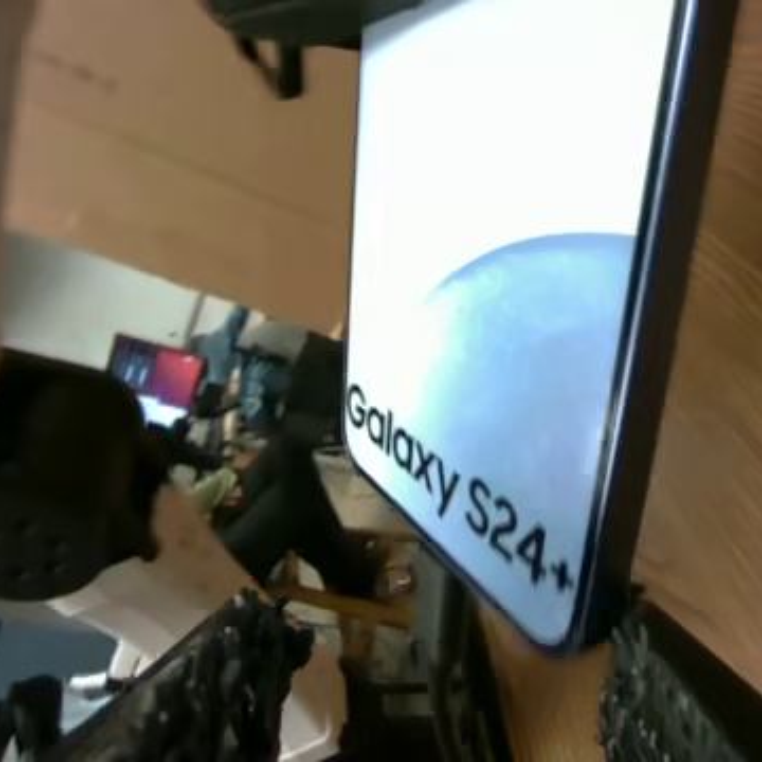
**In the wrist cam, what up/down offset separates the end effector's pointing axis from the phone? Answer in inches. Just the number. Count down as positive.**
-2.6

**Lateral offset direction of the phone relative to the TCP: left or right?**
right

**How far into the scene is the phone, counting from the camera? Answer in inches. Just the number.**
3.4

